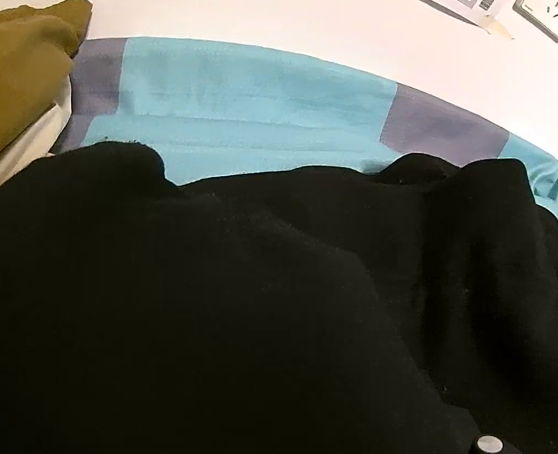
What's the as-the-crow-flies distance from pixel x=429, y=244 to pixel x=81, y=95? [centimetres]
30.6
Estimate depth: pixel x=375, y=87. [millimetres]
310
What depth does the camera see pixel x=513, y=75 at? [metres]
0.298
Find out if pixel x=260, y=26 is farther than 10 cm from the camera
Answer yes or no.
Yes
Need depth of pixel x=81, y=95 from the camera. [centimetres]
25.6
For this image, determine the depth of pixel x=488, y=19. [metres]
0.253
